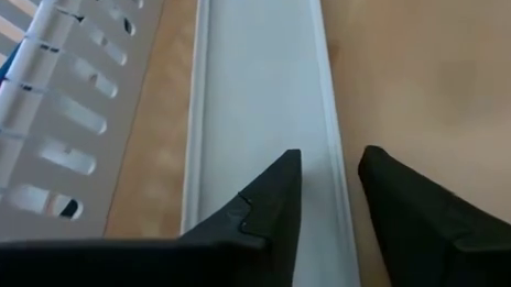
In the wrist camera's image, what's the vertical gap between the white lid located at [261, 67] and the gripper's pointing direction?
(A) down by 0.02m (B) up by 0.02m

B

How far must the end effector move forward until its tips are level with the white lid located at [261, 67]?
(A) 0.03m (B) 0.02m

A

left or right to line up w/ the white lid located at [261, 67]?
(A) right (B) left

B

